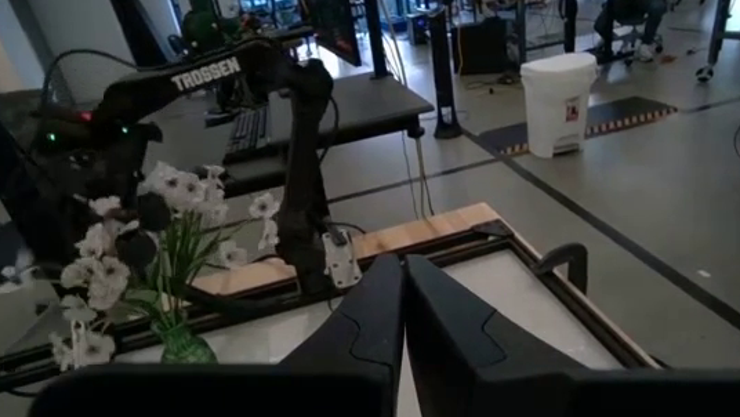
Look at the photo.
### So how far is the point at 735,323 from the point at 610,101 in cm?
268.7 cm

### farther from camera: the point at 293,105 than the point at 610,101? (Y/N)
N

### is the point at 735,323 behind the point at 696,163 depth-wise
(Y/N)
N

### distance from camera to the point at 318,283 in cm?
79.8 cm

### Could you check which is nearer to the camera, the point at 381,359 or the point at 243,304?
the point at 381,359

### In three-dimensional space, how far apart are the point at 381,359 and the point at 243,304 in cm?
77.1 cm

